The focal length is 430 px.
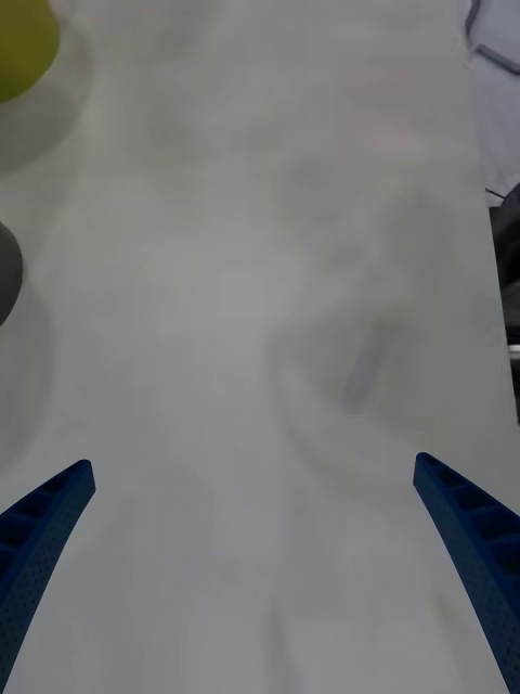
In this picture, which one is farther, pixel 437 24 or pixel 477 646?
pixel 437 24

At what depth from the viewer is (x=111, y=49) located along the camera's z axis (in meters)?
0.458

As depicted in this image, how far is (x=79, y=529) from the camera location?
343 millimetres

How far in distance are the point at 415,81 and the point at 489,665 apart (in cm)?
47.4

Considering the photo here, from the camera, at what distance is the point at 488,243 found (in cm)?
34.7

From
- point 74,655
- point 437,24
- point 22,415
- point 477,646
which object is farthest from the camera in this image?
point 437,24

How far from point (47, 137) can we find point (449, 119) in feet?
1.307

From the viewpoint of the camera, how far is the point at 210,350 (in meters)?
0.362

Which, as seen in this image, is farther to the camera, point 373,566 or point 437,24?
point 437,24

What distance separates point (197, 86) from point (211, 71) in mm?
22

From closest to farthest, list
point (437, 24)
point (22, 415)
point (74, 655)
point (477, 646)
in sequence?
point (477, 646) → point (74, 655) → point (22, 415) → point (437, 24)

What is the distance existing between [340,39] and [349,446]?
1.281 ft

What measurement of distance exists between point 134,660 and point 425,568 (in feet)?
0.740

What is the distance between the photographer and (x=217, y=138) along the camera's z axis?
0.411m

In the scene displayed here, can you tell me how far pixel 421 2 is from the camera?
0.412 metres

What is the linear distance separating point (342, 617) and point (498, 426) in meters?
0.180

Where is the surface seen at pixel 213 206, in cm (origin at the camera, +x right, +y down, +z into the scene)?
(-4.1, -13.2, 39.4)

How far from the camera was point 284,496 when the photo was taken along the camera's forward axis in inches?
12.88

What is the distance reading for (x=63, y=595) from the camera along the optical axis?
33.3 centimetres

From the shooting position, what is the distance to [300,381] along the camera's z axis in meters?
0.345

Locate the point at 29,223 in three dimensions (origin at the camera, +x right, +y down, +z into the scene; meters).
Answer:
(-0.227, -0.125, 0.420)

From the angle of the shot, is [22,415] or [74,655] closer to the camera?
[74,655]

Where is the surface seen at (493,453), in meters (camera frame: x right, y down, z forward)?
(0.174, 0.077, 0.312)
